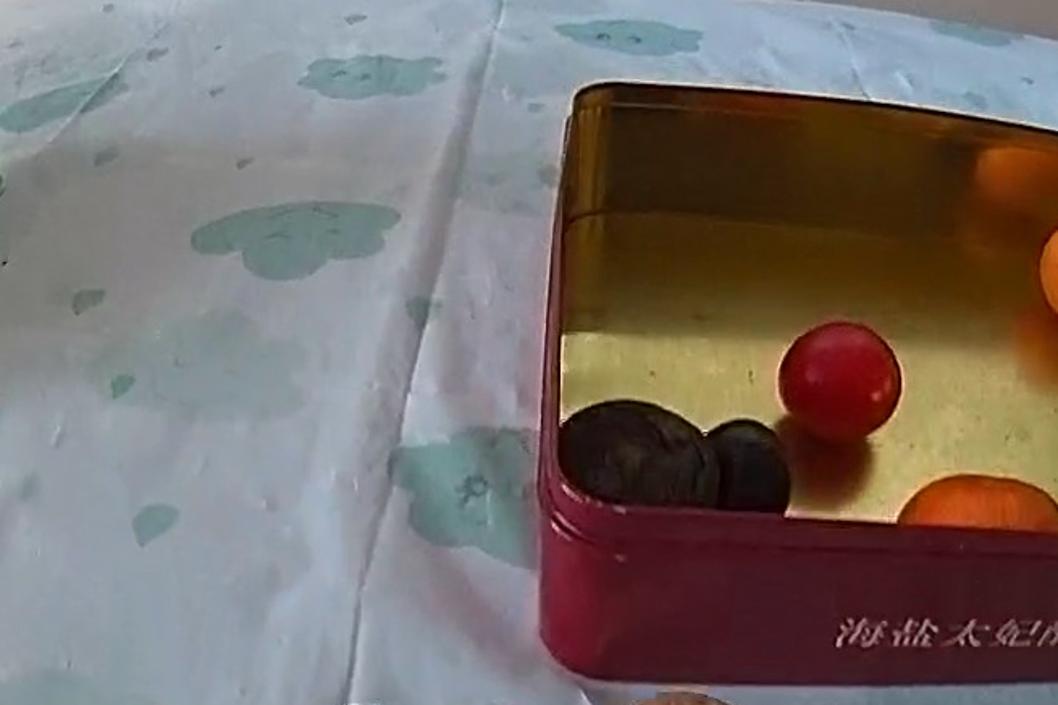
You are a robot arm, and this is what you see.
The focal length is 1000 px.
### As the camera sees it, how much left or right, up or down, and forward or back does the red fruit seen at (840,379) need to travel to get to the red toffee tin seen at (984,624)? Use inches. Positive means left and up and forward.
-0.7, -2.1, -2.0

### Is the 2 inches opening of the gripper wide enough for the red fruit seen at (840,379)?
Yes.

